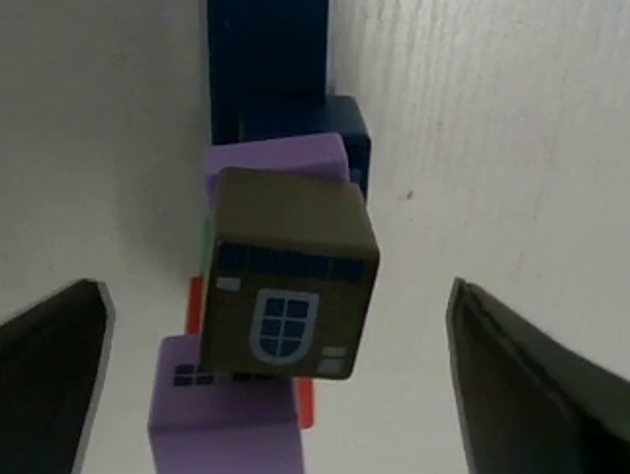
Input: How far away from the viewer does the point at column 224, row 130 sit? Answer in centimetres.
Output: Approx. 20.1 centimetres.
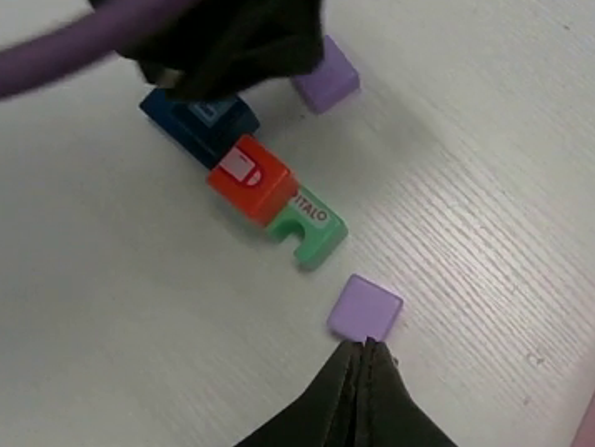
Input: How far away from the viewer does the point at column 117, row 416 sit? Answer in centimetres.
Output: Approx. 36.3 centimetres.
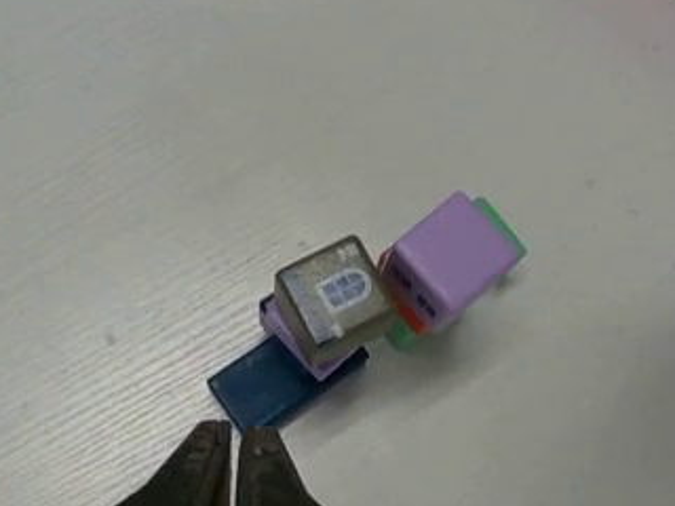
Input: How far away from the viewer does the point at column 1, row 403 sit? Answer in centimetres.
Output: Approx. 32.3 centimetres.
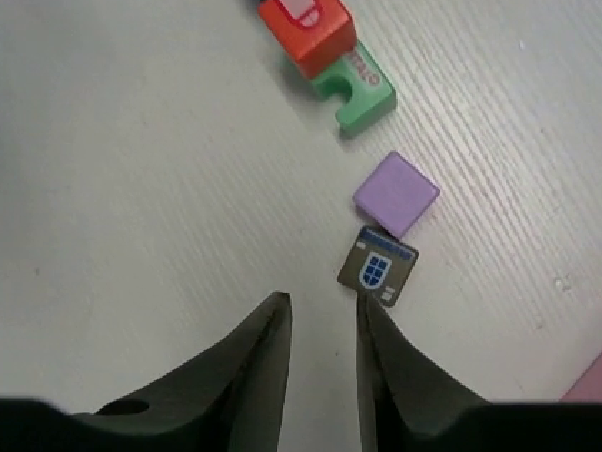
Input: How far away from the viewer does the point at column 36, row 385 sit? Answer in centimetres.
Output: Approx. 32.0 centimetres.
